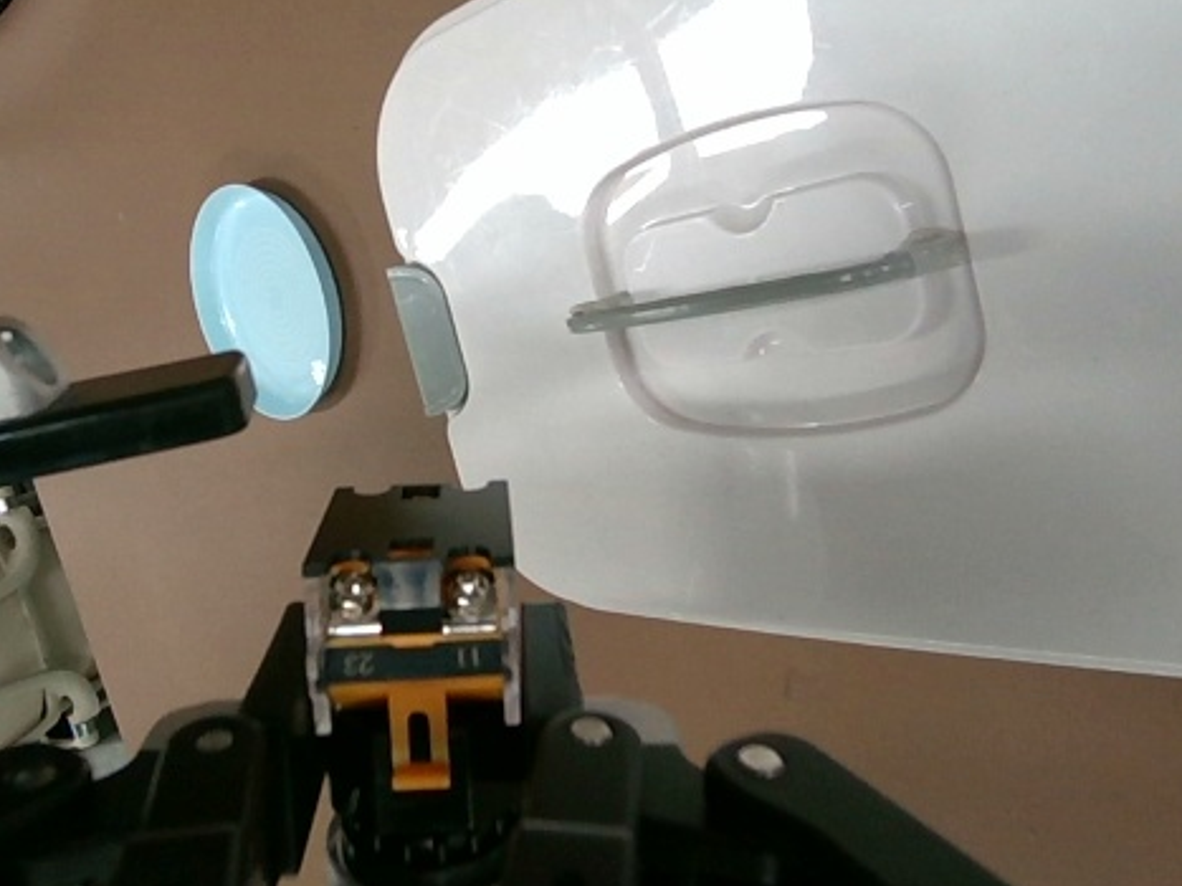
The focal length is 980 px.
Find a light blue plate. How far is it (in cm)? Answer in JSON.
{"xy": [261, 274], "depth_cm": 77.7}
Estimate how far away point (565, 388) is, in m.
0.37
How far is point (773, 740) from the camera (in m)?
0.11
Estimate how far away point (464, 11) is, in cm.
36.4
